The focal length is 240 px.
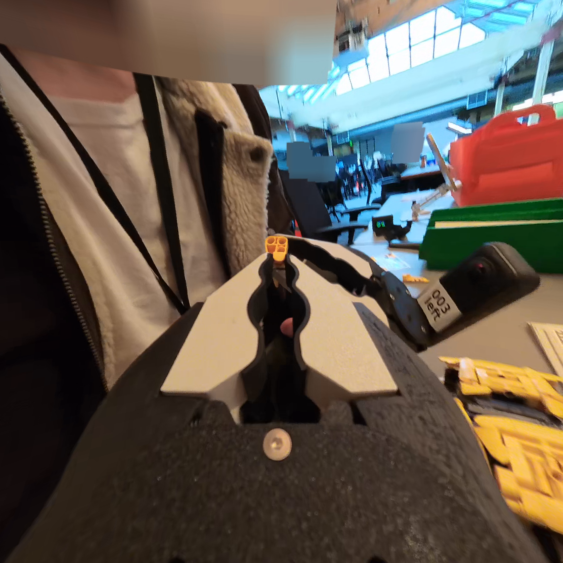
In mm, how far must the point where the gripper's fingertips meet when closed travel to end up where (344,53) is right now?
5102

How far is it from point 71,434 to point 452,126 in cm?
427.4

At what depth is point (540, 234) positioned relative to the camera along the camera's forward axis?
42.3 cm

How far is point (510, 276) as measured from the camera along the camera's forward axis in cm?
16.2

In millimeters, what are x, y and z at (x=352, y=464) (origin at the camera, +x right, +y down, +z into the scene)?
(14, 36, 47)

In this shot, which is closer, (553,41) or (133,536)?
(133,536)

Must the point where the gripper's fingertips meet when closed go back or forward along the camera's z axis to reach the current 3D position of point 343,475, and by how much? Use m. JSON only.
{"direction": "back", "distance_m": 0.107}

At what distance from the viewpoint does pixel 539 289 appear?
41.0 centimetres

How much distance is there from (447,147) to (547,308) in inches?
174.24

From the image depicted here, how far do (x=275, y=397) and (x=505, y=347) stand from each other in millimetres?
312

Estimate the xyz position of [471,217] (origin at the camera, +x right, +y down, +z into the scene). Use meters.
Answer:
(0.500, -0.169, 0.623)

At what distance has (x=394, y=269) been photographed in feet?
1.954

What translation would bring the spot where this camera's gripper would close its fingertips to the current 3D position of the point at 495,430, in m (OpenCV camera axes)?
(0.149, 0.118, 0.011)

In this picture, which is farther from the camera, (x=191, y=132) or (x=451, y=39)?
(x=451, y=39)

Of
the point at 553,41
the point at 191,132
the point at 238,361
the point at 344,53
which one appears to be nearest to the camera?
the point at 238,361

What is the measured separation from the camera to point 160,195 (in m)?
0.232

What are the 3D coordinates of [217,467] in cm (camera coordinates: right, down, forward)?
(-1.2, 3.6, 4.6)

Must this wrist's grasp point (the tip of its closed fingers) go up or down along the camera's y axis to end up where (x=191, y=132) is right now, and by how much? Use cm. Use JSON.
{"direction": "up", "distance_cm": 13.5}

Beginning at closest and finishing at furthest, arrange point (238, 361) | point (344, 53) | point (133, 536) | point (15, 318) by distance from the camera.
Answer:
1. point (133, 536)
2. point (238, 361)
3. point (15, 318)
4. point (344, 53)

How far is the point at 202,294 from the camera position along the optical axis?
28.6cm

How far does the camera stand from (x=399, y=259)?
64.4cm

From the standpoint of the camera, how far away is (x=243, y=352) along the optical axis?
0.244ft

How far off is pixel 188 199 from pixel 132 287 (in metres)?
0.107

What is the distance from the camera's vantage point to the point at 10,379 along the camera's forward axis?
15.2cm

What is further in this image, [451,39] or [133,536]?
[451,39]

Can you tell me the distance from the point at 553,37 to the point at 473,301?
23.757 ft

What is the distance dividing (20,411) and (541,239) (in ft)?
2.346
